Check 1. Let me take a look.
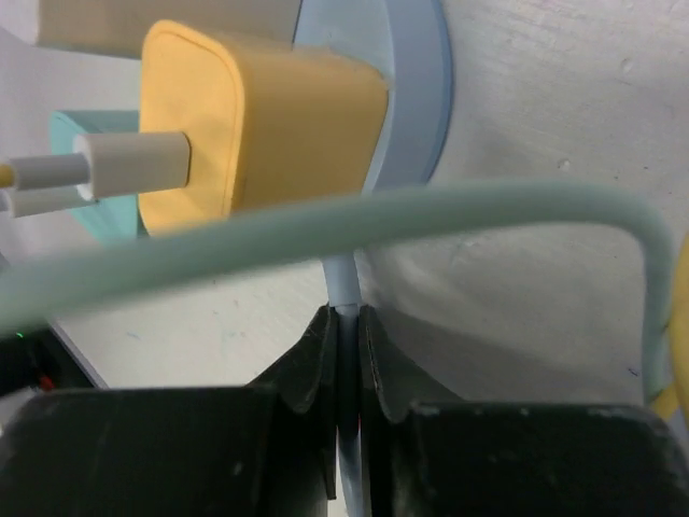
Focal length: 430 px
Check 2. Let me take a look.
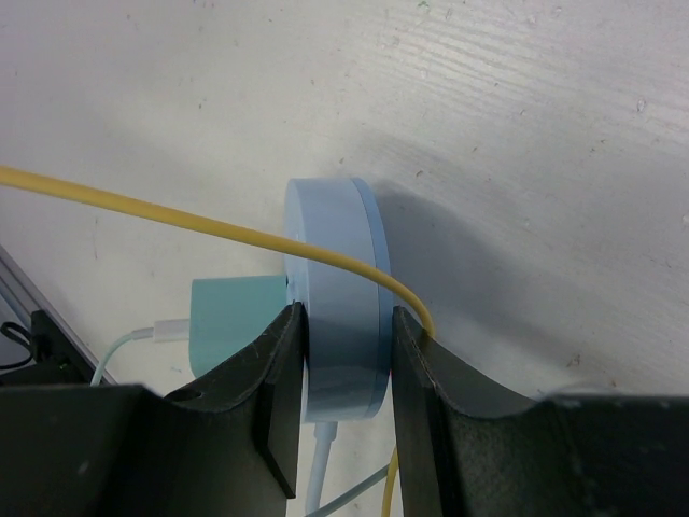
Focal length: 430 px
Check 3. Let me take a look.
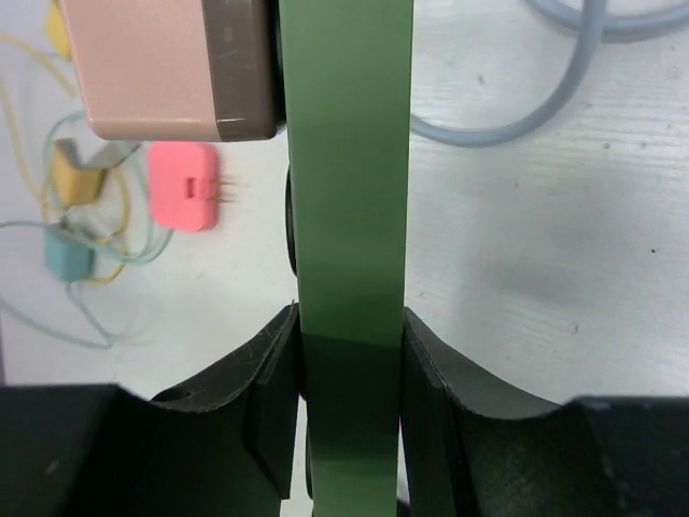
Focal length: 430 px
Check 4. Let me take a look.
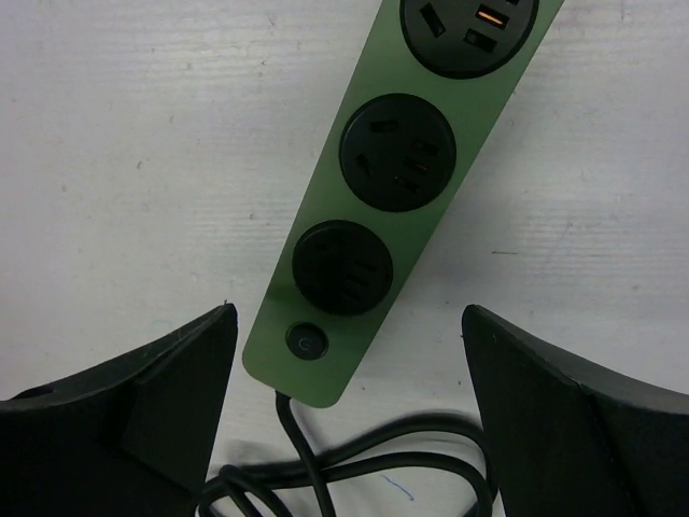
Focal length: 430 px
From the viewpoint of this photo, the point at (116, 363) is 9.3 cm away.
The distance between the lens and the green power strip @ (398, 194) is 13.7 cm.
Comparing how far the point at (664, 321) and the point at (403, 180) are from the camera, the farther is the point at (664, 321).
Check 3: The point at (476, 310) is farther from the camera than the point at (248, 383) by 14.5 cm.
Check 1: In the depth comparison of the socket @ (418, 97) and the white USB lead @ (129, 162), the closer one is the white USB lead.
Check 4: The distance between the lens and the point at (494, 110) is 12.4 cm.
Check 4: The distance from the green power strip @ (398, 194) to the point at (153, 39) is 11.5 cm.
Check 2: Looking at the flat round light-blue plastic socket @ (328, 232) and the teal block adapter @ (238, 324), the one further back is the teal block adapter.
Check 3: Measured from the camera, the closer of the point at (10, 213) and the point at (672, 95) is the point at (672, 95).
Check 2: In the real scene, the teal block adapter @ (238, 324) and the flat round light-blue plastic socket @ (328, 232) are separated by 7.4 cm, point to point.
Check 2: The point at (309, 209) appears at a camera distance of 14.1 cm.
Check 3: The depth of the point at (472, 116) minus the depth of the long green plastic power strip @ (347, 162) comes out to 11.1 cm.
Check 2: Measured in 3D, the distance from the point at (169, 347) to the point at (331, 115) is 23.8 cm.
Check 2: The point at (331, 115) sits 21.4 cm from the camera.
